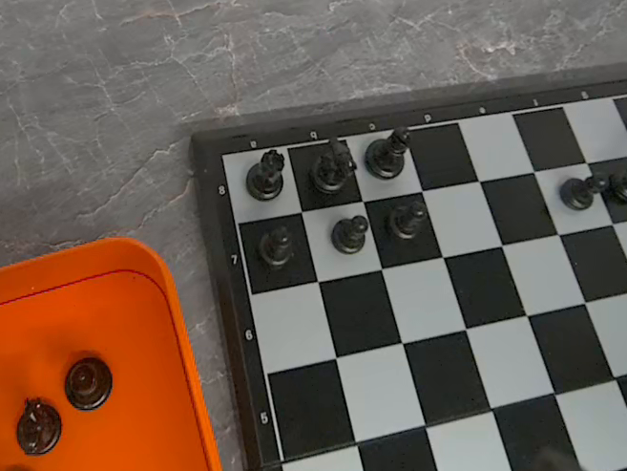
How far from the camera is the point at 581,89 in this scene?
370 millimetres

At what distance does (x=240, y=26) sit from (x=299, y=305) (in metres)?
0.151

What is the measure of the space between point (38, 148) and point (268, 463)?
0.173 m

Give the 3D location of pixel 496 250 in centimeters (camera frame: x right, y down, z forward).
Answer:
(8.6, 0.4, 33.0)

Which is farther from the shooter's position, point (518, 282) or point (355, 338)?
point (518, 282)

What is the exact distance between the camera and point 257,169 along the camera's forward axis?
1.003ft

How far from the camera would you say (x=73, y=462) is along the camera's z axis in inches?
10.70

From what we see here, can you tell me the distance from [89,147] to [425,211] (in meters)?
0.166

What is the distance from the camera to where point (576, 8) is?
1.344ft

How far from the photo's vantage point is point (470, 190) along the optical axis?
13.19 inches

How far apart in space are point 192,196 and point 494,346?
15.5 centimetres

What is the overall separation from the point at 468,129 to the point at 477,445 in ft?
0.463

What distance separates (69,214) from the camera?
300 millimetres

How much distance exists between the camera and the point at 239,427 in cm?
29.0

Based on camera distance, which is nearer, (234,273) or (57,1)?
(234,273)

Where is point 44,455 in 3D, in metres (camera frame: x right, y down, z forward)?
(-0.112, 0.083, 0.269)

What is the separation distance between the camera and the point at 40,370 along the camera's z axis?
0.276 meters

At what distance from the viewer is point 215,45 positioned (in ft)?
1.125

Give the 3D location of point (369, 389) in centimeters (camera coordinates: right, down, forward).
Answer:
(2.2, 6.0, 29.7)

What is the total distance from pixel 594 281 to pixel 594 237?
0.84 inches
